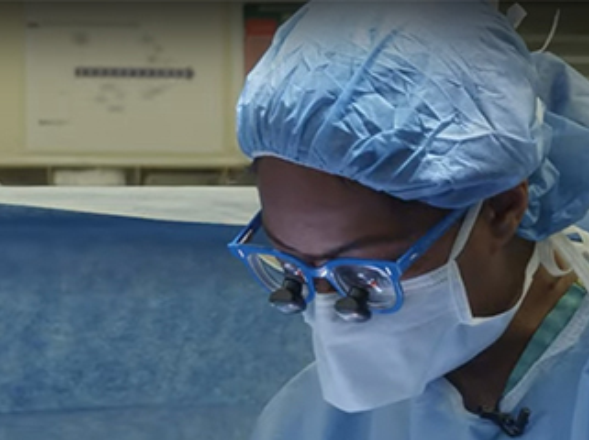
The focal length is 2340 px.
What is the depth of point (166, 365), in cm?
199.8
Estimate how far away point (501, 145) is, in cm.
145.0
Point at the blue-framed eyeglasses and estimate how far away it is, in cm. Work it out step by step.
Location: (338, 274)
Edge pixels: (228, 250), (430, 248)
Span in the image = sqrt((430 - 228)^2 + (250 - 248)^2) = 202 px
Real span ≈ 13.0 cm
Depth = focal length * real span / span in the image = 2340 * 13.0 / 202 = 150.6 cm
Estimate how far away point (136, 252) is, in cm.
194.0
